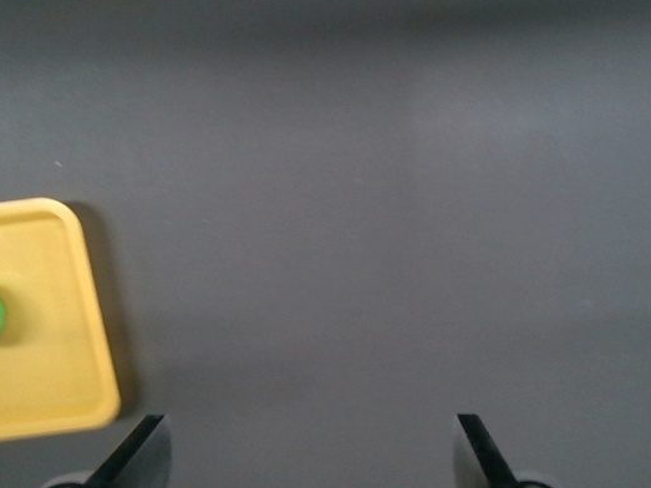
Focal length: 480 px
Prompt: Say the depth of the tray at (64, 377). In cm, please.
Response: 56.3 cm

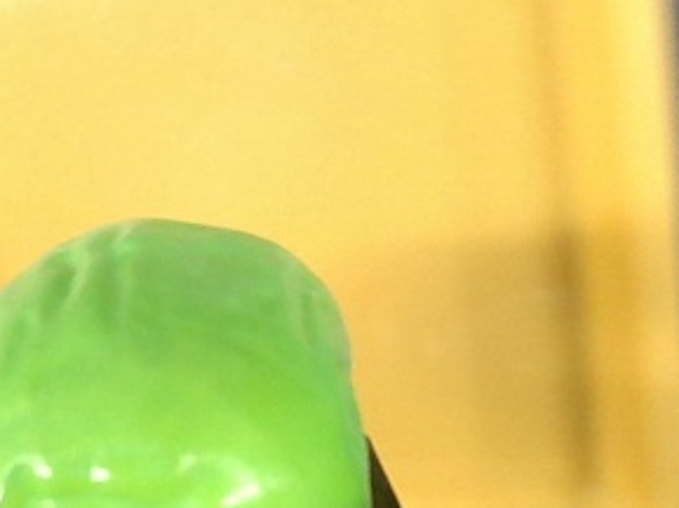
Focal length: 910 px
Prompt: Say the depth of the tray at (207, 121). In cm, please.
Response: 30.7 cm

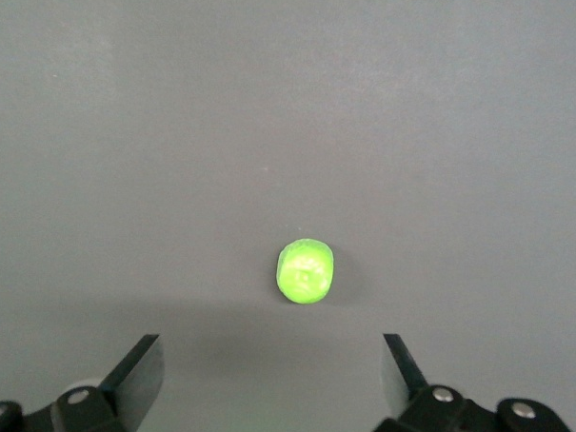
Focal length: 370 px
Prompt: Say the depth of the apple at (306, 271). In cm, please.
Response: 39.9 cm

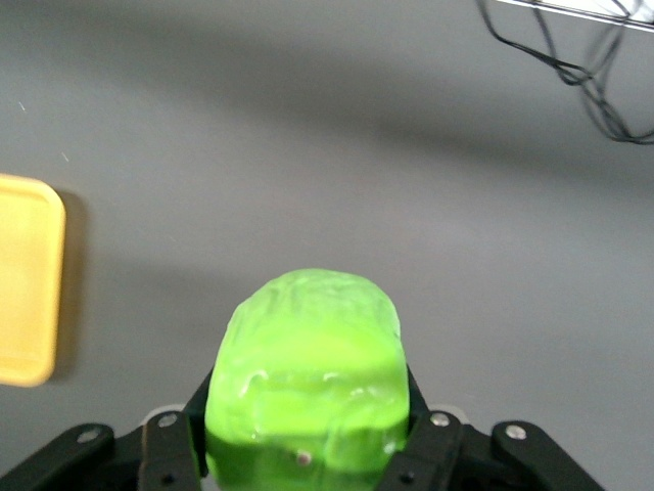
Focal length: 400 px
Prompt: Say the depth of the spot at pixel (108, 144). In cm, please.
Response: 50.5 cm

